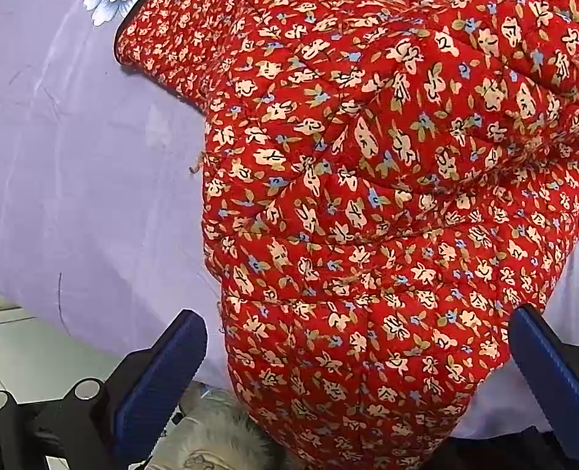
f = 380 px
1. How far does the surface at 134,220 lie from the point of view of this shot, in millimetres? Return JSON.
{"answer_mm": 368}
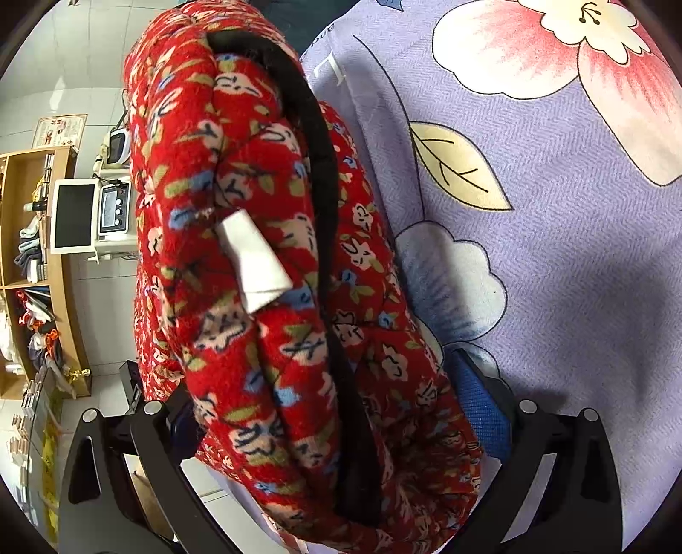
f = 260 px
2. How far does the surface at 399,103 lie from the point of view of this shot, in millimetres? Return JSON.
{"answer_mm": 141}
